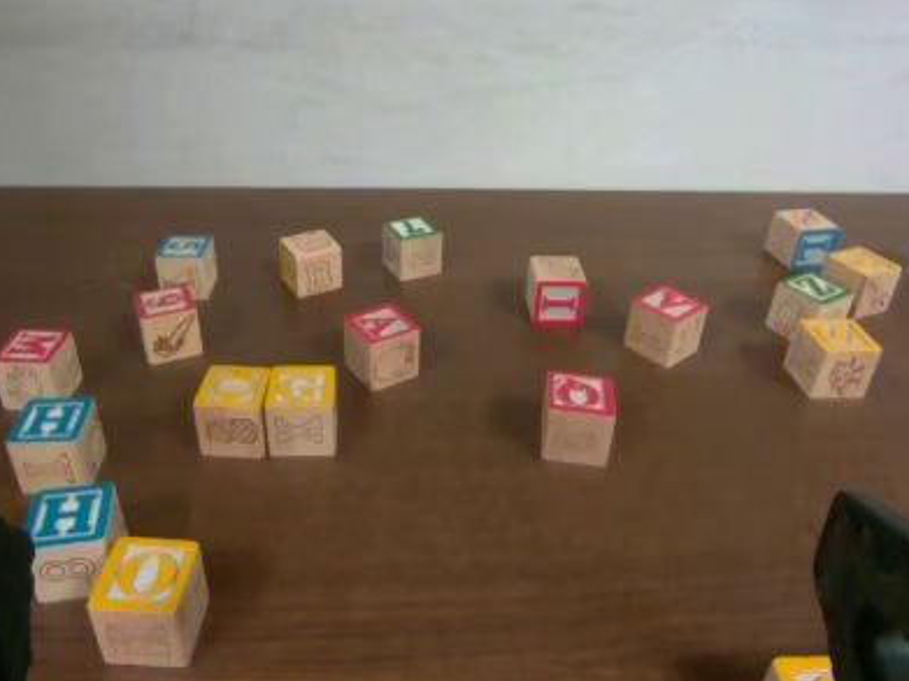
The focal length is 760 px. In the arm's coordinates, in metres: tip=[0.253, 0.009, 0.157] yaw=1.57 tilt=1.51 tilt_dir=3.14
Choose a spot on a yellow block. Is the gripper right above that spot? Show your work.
Yellow block: at (149, 563)
Spot straight below the gripper: below the picture
Gap right in the picture ~ -0.084 m
Gap up in the picture ~ 0.110 m
Picture right, in the arm's axes = (cos(yaw), sin(yaw)) = (cos(1.57), sin(1.57)) = (0.001, 1.000)
Picture up, in the arm's axes = (-sin(yaw), cos(yaw)) = (-1.000, 0.001)
Move = gap right * picture right + gap up * picture up = -0.084 * (0.001, 1.000) + 0.110 * (-1.000, 0.001) = (-0.110, -0.084) m
New position = tip + move = (0.253, 0.009) + (-0.110, -0.084) = (0.143, -0.075) m
Length of the move = sqrt((-0.110)**2 + (-0.084)**2) = 0.138 m
Lined up (within 0.02 m)? 0.138 >= 0.02, so no
